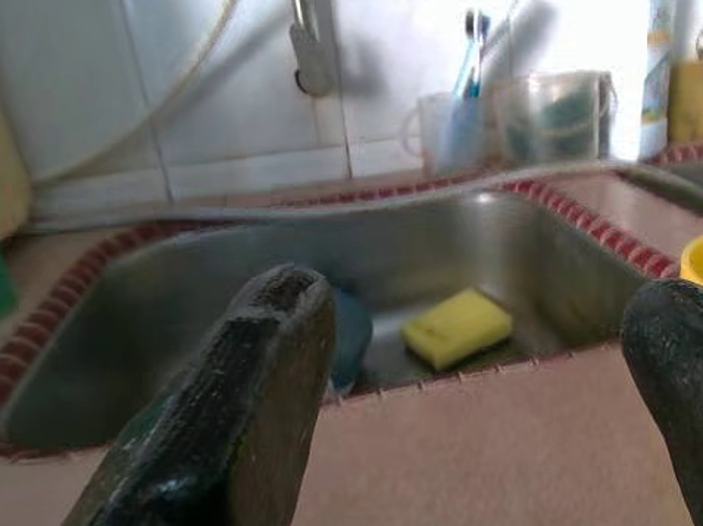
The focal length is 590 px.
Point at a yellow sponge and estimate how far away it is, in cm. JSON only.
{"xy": [466, 323], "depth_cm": 58.1}
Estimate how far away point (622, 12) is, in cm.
57.0
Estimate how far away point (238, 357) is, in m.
0.069
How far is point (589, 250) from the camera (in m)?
0.469
